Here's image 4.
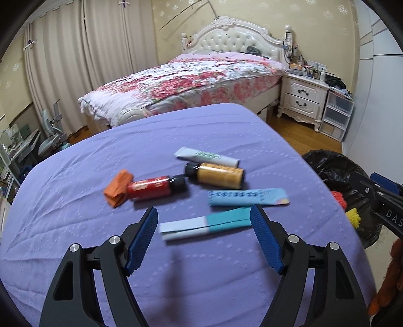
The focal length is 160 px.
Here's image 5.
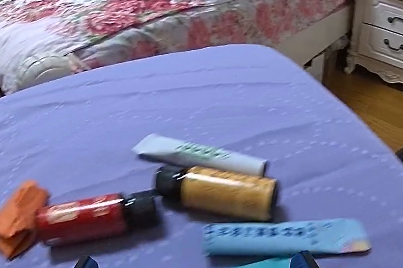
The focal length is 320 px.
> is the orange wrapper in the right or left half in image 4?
left
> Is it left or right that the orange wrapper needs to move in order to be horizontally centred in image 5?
right
